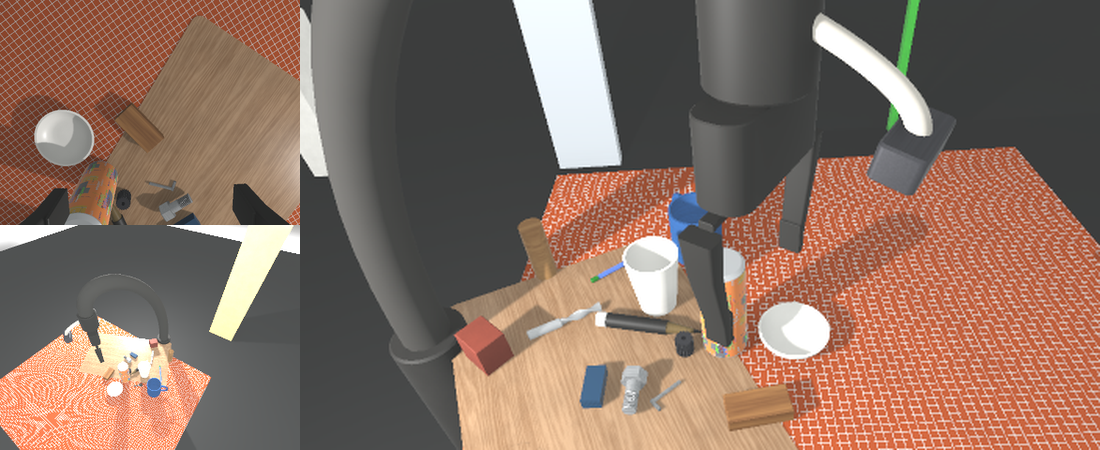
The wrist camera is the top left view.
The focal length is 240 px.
the hex key at <164, 186> z-depth: 15.0 inches.
the bolt at <174, 207> z-depth: 14.6 inches.
the gear at <123, 199> z-depth: 14.2 inches.
the can at <90, 206> z-depth: 10.2 inches.
the spot at pixel <252, 38> z-depth: 13.3 inches.
the bowl at <63, 137> z-depth: 14.1 inches.
